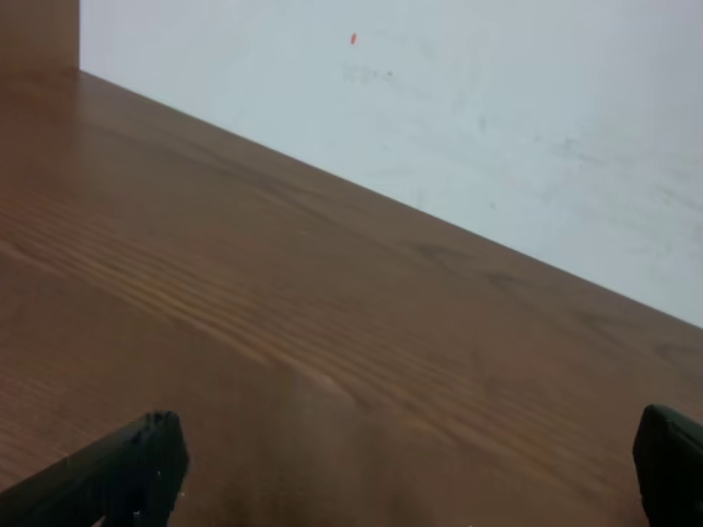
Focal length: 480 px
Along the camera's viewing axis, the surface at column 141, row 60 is 65.1 centimeters out.
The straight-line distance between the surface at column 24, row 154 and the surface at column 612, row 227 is 63.1 centimeters.
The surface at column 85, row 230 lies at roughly 40.2 centimeters from the camera.
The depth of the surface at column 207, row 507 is 24.6 centimeters.
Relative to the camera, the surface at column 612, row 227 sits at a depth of 55.7 centimeters.
